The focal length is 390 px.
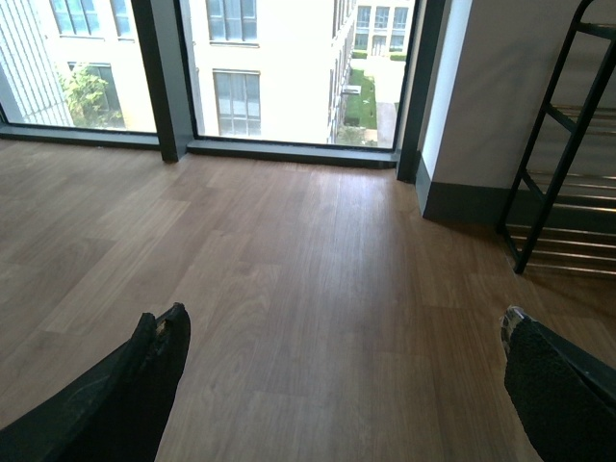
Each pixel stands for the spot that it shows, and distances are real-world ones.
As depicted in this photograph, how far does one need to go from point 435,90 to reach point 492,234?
0.444m

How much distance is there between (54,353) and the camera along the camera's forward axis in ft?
2.207

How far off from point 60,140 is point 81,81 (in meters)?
0.254

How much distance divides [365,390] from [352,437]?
8.1 centimetres

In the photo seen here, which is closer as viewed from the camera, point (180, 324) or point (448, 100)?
point (180, 324)

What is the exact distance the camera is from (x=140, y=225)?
3.340 feet

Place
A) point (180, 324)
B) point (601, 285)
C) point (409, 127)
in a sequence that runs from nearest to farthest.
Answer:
point (180, 324) → point (601, 285) → point (409, 127)

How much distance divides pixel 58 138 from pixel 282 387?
148.7cm

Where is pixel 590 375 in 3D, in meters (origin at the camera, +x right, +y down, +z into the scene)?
(0.054, 0.027, 0.072)

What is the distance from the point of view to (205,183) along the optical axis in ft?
4.056

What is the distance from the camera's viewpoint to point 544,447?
82 millimetres

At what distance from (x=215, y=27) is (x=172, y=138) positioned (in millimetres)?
416

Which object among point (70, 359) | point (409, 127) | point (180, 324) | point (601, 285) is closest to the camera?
point (180, 324)

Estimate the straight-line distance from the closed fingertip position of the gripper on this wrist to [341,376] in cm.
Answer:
58.0

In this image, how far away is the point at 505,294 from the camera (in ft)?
2.642

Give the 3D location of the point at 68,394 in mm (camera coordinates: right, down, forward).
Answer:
(-42, 28, 67)

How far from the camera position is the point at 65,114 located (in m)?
1.635

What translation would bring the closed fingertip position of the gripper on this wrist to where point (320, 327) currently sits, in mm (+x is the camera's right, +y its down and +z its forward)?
(15, 152, 623)

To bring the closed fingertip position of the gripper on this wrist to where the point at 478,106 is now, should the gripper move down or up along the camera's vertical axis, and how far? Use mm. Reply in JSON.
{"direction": "up", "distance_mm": 327}

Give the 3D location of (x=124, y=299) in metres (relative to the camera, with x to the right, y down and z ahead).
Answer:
(-0.375, 0.131, 0.783)

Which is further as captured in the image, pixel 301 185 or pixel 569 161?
pixel 301 185

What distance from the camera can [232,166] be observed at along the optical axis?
1.351 meters

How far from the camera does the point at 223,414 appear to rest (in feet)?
1.915

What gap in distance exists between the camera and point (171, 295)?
2.597 feet

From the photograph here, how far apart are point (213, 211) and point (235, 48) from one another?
2.204ft

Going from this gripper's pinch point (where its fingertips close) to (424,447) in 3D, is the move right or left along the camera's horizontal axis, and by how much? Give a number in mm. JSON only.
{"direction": "right", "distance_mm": 160}
